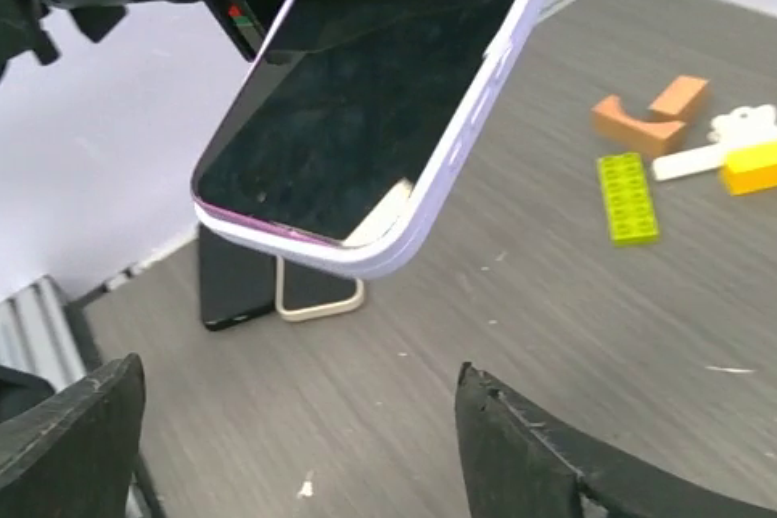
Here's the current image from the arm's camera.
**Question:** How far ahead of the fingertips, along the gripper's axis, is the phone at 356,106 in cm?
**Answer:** about 7.5 cm

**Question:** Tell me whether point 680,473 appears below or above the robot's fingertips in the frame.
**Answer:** below

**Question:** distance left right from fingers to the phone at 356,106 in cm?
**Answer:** 1.5 cm to the right

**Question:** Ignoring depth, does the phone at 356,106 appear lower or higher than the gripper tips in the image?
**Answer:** higher

